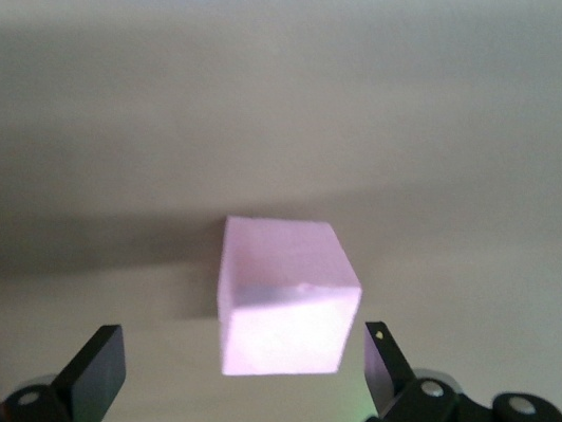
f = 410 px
fingertip approach distance the pink block at (x=288, y=288):
2.4 centimeters
lateral correction for the pink block at (x=288, y=288):
right
required vertical end effector shift to the pink block at (x=288, y=288), wrist frame:
up: 0.7 centimeters
